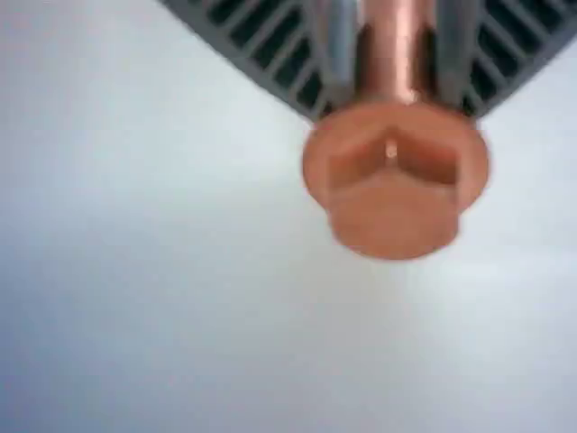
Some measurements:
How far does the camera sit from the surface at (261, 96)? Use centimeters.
12.3cm or so.
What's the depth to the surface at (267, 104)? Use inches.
Roughly 4.9in.
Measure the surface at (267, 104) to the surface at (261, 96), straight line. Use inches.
About 0.1in, straight-line.
